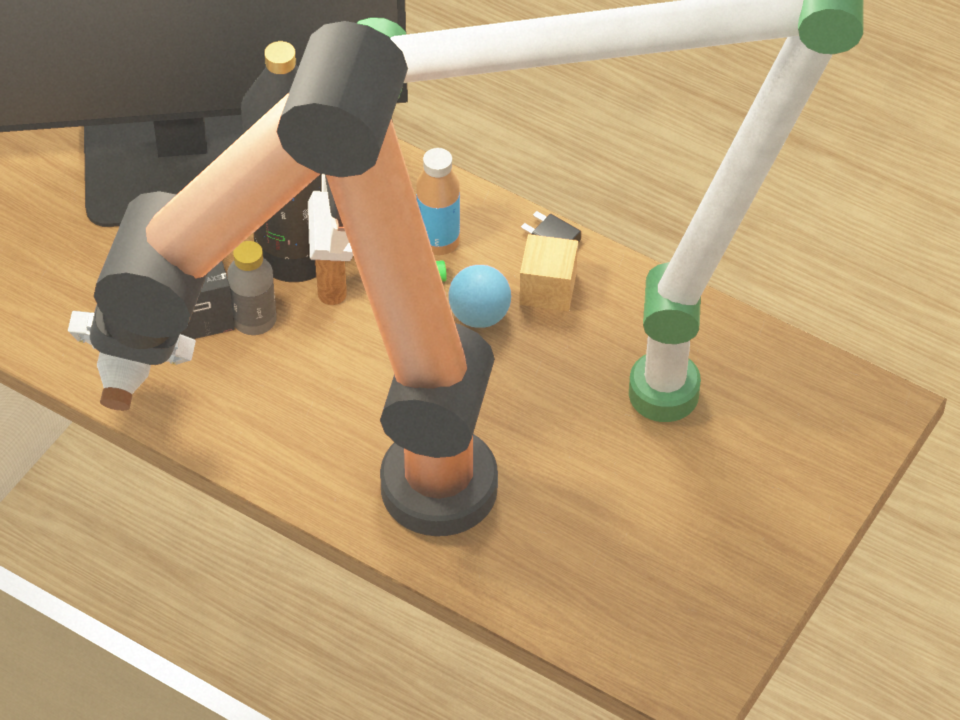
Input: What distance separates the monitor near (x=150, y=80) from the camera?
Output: Close to 9.5 ft.
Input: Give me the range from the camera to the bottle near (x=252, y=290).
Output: 9.2 ft.
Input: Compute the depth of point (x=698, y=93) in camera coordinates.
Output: Depth: 13.5 ft.
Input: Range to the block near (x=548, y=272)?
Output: It's about 9.4 ft away.
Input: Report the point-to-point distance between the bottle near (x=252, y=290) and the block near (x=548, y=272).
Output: My estimate is 1.0 ft.
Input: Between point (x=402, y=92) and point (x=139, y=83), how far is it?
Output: It comes to 0.9 ft.
